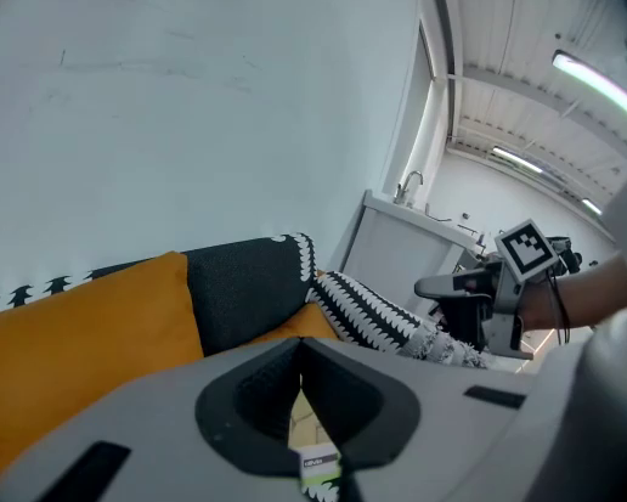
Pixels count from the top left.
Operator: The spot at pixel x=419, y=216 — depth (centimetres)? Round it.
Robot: Approx. 72 cm
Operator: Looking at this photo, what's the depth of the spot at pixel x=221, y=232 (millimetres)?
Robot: Approx. 341 mm
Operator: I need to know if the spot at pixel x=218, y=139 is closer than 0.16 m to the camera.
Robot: No
